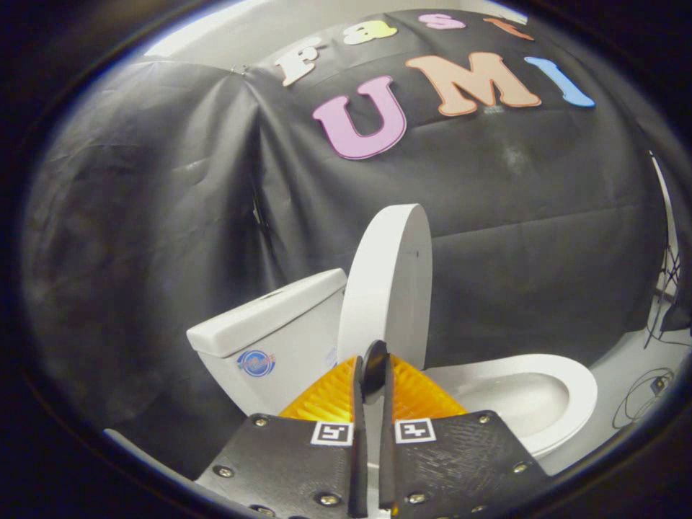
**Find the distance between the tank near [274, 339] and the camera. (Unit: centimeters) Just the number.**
28.7

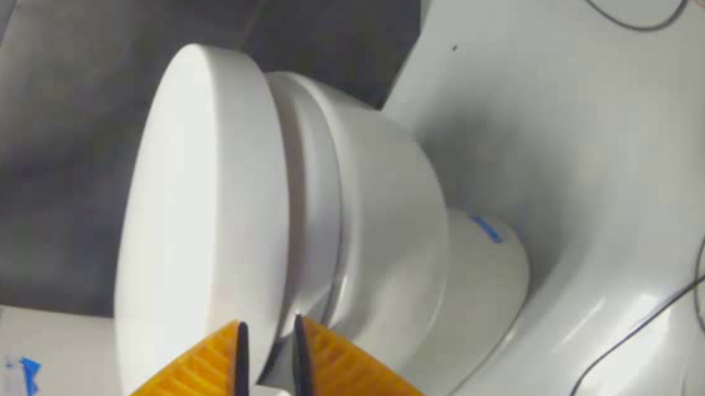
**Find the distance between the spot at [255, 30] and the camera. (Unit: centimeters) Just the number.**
58.0

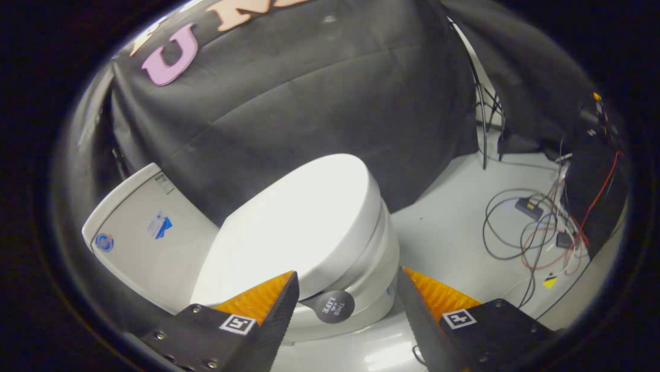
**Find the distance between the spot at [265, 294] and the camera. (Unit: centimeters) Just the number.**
9.8

